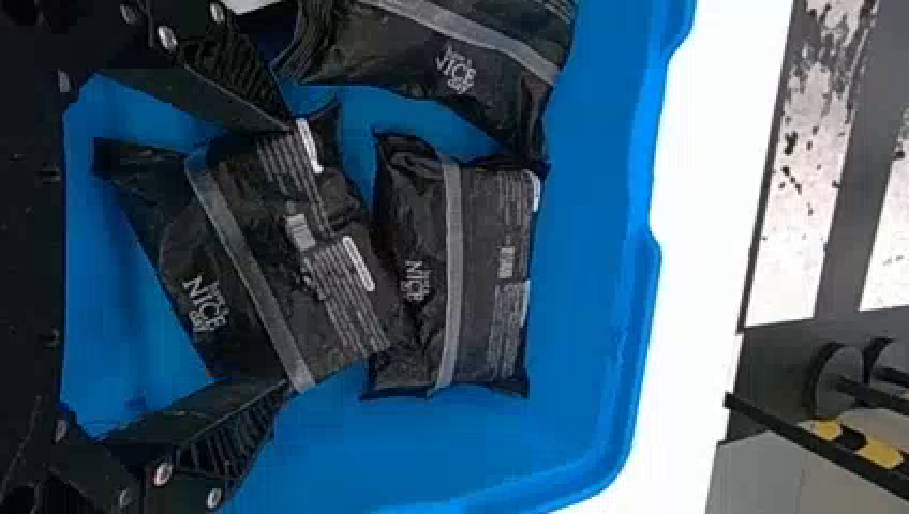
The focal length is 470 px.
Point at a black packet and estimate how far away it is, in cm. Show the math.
Pixel: (455, 208)
Edges: (447, 384), (459, 164)
Size in pixels = √((459 − 447)² + (384 − 164)²) = 220 px
Actual size ≈ 10.2 cm
Depth = focal length × actual size ÷ size in pixels = 470 × 10.2 ÷ 220 = 21.8 cm
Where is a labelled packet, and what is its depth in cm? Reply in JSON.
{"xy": [472, 54], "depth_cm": 18.4}
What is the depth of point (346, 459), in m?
0.199
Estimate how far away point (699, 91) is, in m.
0.298
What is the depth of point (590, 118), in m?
0.208
